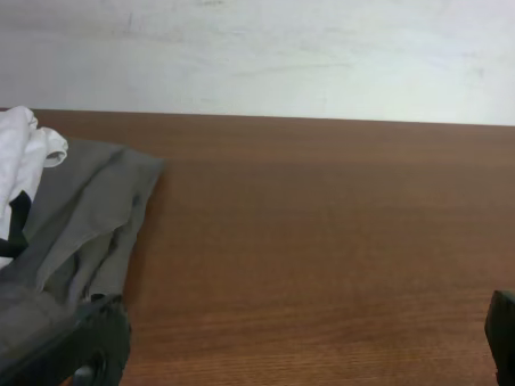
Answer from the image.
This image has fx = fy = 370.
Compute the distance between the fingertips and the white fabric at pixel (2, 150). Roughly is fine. Something like 33 cm.
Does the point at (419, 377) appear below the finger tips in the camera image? Yes.
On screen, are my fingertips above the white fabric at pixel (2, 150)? No.
